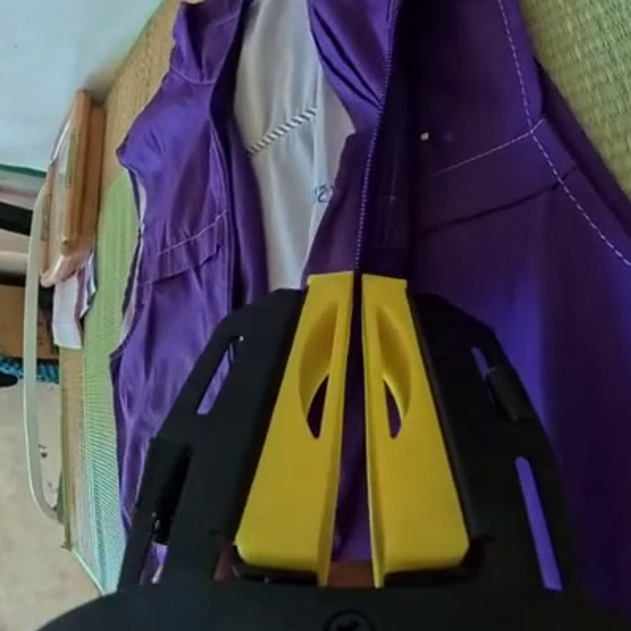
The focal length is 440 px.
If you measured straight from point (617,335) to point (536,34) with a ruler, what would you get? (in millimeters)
130 millimeters.

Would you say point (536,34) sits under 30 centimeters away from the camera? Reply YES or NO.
YES.

